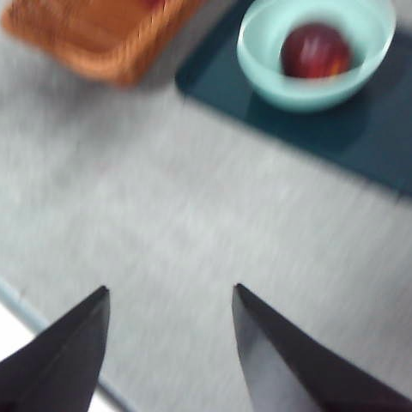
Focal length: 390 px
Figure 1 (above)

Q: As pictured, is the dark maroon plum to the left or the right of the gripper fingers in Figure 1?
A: right
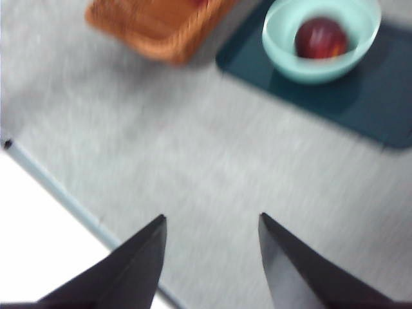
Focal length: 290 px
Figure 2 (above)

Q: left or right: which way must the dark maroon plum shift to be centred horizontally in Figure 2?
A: left
